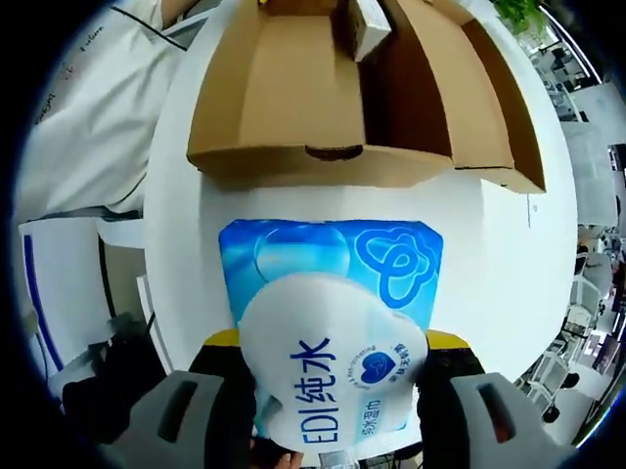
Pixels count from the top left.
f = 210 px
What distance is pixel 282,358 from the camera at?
roughly 6.0 centimeters
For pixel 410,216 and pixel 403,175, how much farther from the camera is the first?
roughly 6.1 centimeters
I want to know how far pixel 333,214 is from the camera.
roughly 18.7 centimeters
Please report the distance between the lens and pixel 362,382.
roughly 6.3 centimeters
